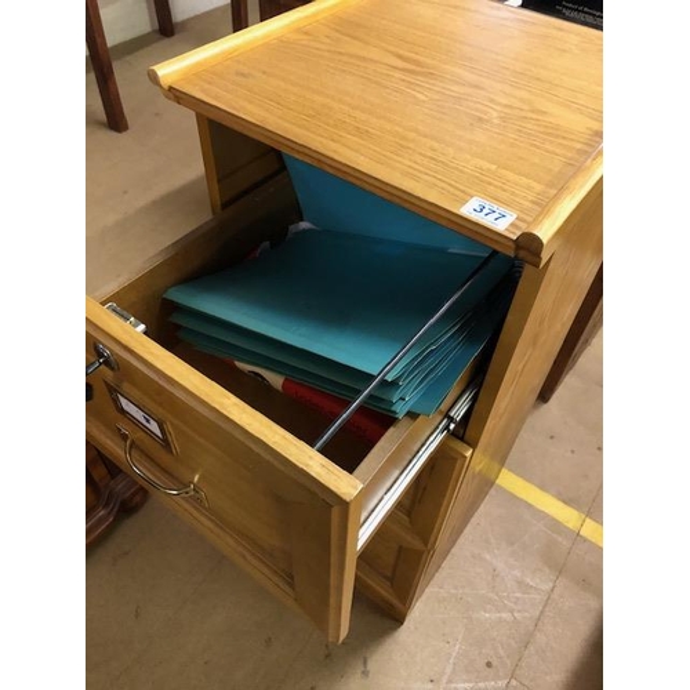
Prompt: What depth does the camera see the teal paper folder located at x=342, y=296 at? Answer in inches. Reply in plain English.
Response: I'd estimate 38.3 in.

